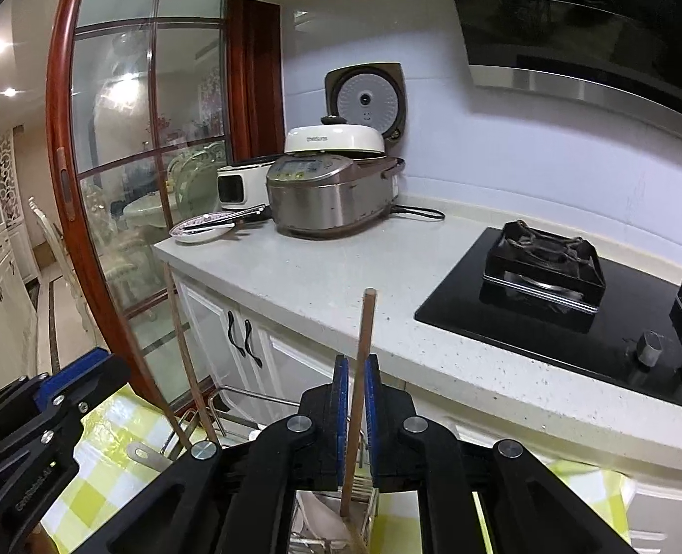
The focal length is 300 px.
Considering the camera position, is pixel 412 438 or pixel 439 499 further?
pixel 412 438

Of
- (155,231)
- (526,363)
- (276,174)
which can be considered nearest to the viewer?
(526,363)

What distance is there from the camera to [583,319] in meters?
0.34

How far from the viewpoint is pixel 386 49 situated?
712mm

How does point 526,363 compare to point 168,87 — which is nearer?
point 526,363

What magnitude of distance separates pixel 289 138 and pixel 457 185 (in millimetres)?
469

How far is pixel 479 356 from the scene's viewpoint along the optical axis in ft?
1.04

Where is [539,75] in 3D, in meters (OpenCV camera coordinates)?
(0.422, -0.449, 0.444)

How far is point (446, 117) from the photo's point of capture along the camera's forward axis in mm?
713

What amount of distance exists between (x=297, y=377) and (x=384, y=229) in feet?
1.28

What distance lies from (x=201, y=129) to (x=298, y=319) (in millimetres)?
912

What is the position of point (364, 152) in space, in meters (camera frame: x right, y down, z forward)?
(0.050, -0.281, 0.642)

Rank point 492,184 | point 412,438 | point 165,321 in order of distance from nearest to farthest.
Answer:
point 412,438
point 492,184
point 165,321

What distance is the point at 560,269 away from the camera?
38.5cm

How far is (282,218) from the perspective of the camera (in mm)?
684

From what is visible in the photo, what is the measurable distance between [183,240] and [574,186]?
40.24 inches

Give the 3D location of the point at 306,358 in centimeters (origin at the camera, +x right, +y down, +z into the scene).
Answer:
(-6.3, 14.5, 52.5)

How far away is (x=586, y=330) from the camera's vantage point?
0.32 m

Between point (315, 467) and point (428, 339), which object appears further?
point (428, 339)

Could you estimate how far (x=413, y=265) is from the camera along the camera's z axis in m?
0.54

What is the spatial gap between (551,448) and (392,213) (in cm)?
68.8

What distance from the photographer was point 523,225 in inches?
20.46

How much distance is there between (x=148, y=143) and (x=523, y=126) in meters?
1.11
